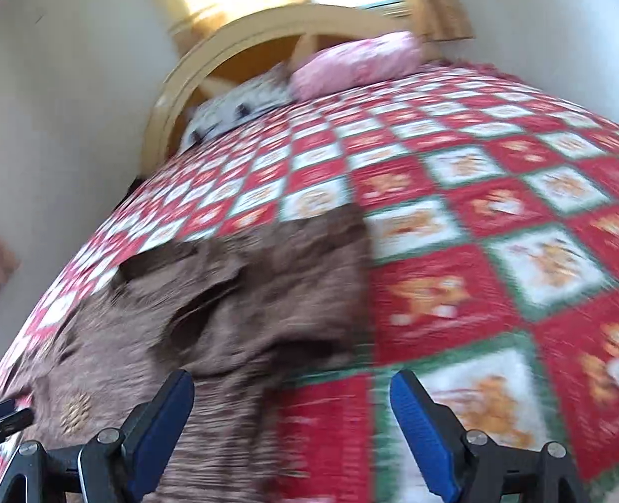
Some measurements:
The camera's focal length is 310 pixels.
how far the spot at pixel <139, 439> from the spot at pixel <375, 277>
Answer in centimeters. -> 19.5 cm
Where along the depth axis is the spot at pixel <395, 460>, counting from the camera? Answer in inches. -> 4.3 in
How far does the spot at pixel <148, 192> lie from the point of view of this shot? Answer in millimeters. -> 1000 mm
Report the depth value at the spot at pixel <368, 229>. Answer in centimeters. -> 28.3 cm
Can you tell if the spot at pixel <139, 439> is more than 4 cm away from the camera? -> yes
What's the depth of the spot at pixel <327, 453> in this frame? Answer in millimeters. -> 124 mm
